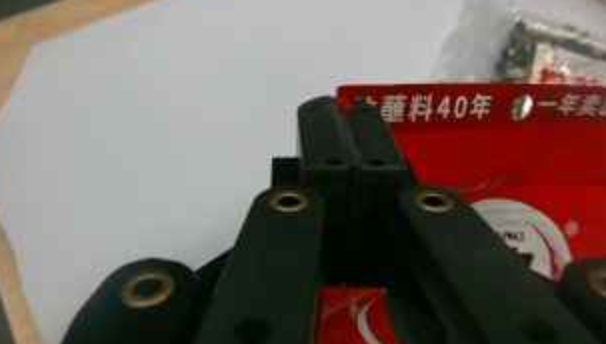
Give the depth of point (95, 35) relative to the camera. Report lengths in meters. -> 0.379 m
Along the viewing direction, how far away is point (445, 147) (meters)? -> 0.173 m
Depth estimate for point (307, 205), please. Report lengths in meters. -> 0.078 m
What is the direct line distance between point (281, 223) and point (413, 73) (meters)? -> 0.326 m
I'd like to know the distance between point (95, 35) and point (445, 147). Report lengths in meters. -> 0.336 m
Need to know the nearer one: point (281, 223) or point (413, 73). -> point (281, 223)
Distance of point (61, 209) from the lens (meters)? -> 0.292 m
What distance is there between point (307, 205) and point (61, 209) (meters)? -> 0.269 m
